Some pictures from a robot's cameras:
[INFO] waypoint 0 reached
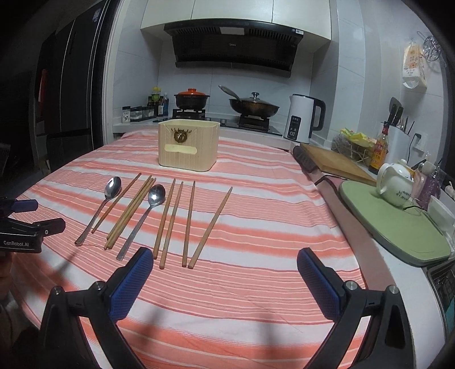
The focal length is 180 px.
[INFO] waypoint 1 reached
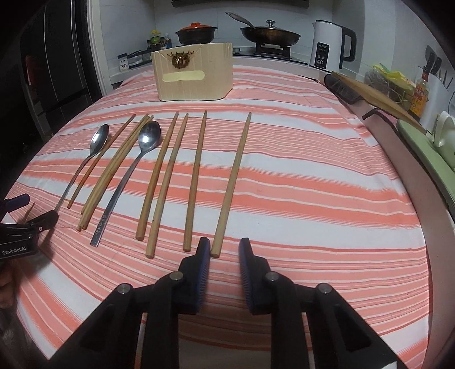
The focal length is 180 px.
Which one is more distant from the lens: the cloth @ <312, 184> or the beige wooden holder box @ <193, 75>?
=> the beige wooden holder box
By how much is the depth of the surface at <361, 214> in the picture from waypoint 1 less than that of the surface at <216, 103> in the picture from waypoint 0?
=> 1107 millimeters
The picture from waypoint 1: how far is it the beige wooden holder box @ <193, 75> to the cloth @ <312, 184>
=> 290 millimeters
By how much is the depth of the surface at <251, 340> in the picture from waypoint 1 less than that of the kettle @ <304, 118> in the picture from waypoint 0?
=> 613 millimeters
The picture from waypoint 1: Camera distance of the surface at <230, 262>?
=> 117 millimeters
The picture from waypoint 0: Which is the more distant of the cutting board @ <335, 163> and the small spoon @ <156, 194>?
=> the cutting board
